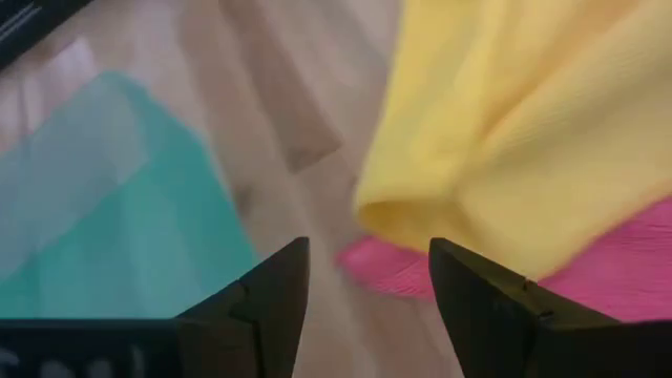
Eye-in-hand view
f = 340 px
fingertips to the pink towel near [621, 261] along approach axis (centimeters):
3.1
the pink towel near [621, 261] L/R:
right
